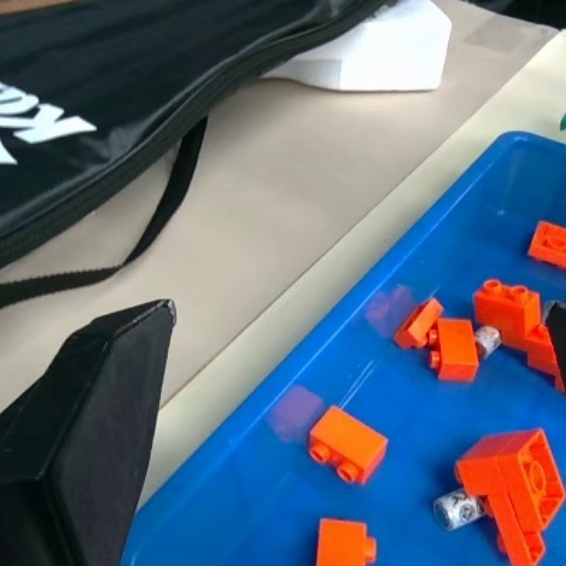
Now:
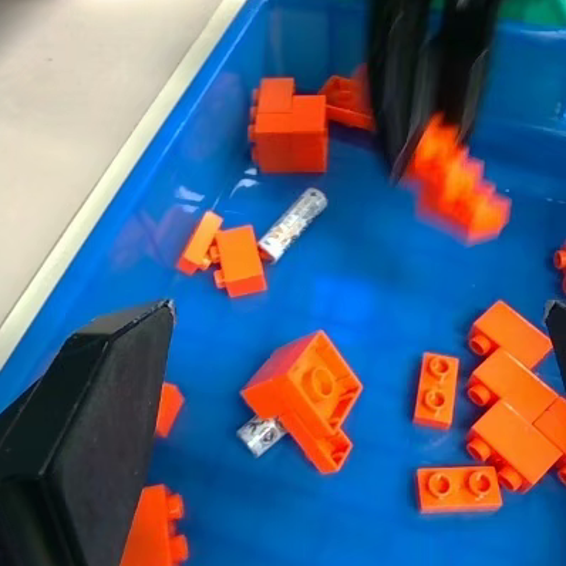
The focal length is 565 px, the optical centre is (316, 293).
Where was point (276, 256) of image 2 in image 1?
[488, 352]
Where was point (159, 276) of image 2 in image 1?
[383, 342]
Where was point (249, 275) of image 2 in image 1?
[465, 362]
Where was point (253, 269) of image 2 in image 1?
[470, 358]
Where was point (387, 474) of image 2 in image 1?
out of view
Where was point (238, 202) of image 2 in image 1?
[454, 300]
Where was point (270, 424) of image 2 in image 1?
[472, 502]
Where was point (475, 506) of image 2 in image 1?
out of view
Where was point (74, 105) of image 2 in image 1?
[318, 185]
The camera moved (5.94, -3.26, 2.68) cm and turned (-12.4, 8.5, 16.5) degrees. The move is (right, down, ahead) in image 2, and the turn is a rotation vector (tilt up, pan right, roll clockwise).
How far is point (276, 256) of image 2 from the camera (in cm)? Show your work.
Match in image 1: (488, 352)
Lens distortion: small
Corrected for the turn = (488, 352) rotated by (12.4, -8.5, -16.5) degrees = (394, 192)
Parallax in x = 394 - 276 = 118 px
Pixels from centre = 394 - 316 = 78 px
Depth = (focal length * move right - pixels from centre * move ahead) / parallax = (565 * 5.94 - 78 * 2.68) / 118 = (3356.1 - 209.04) / 118 = 3147.06 / 118 = 26.7 cm
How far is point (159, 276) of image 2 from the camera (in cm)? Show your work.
Match in image 1: (383, 342)
Lens distortion: small
Corrected for the turn = (383, 342) rotated by (12.4, -8.5, -16.5) degrees = (293, 212)
Parallax in x = 293 - 159 = 134 px
Pixels from centre = 293 - 316 = -23 px
Depth = (focal length * move right - pixels from centre * move ahead) / parallax = (565 * 5.94 - (-23) * 2.68) / 134 = (3356.1 - (-61.64)) / 134 = 3417.74 / 134 = 25.5 cm
